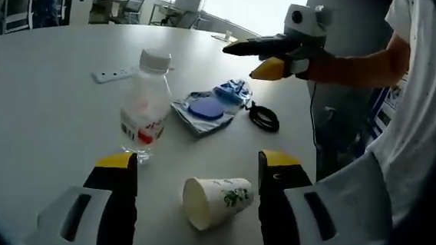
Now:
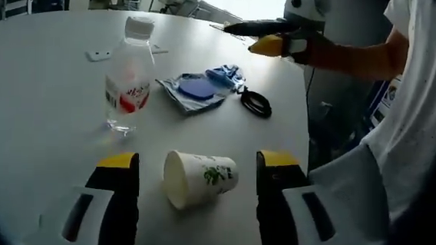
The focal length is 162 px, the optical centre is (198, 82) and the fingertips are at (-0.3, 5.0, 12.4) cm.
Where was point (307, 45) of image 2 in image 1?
[309, 65]
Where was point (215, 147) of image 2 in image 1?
[228, 167]
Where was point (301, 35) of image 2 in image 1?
[302, 55]
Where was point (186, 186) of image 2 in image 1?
[207, 210]
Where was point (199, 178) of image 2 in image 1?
[219, 202]
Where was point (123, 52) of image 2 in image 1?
[137, 85]
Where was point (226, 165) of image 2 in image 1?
[242, 187]
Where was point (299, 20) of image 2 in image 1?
[300, 36]
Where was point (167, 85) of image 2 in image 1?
[177, 106]
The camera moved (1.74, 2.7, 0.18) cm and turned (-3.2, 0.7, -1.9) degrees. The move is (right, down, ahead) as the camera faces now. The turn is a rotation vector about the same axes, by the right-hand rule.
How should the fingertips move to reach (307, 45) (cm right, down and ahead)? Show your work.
Match in image 1: (309, 65)
Lens distortion: too large to triangulate
Depth ≈ 22.9 cm
Right of the camera ≈ 19.0 cm
Down from the camera ≈ -6.4 cm
Offset = (right, down, depth) − fingertips = (19.0, -6.4, 22.9) − (-0.3, 5.0, 12.4) = (19.3, -11.4, 10.5) cm
Would the fingertips close on that exact spot? no
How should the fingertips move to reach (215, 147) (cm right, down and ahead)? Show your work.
Match in image 1: (228, 167)
Lens distortion: too large to triangulate
Depth ≈ 27.7 cm
Right of the camera ≈ 3.1 cm
Down from the camera ≈ 11.9 cm
Offset = (right, down, depth) − fingertips = (3.1, 11.9, 27.7) − (-0.3, 5.0, 12.4) = (3.4, 6.9, 15.3) cm
Would the fingertips close on that exact spot? no
